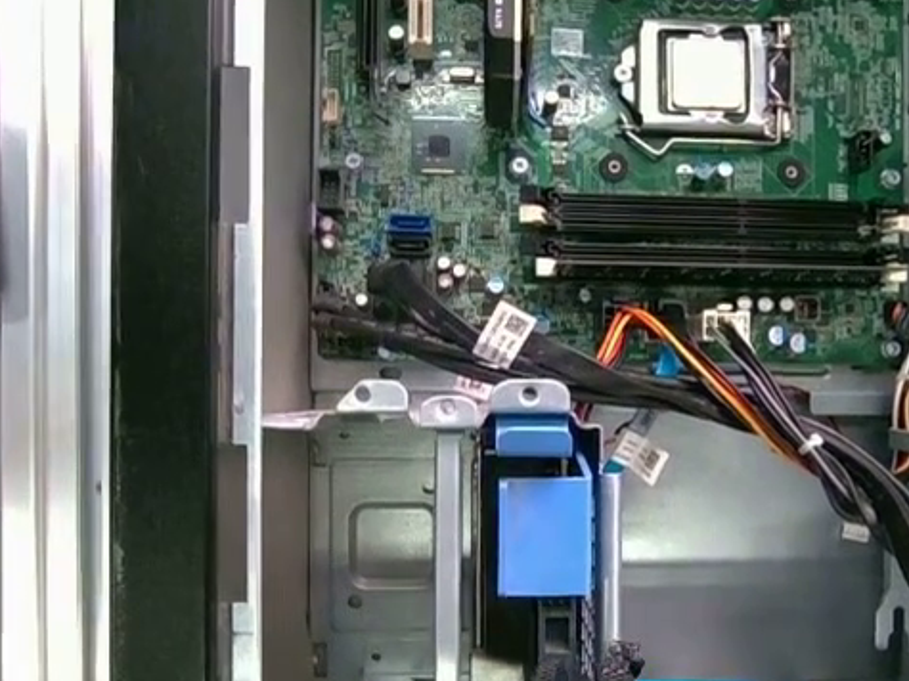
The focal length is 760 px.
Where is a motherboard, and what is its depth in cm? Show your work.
Pixel: (582, 121)
Endpoints: (320, 150), (902, 150)
Size in the image = 902 - 320 = 582 px
Real size ≈ 24.2 cm
Depth = focal length × real size / size in the image = 760 × 24.2 / 582 = 31.6 cm
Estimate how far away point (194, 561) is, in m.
0.14
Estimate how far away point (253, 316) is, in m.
0.15
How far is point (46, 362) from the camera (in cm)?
31.0
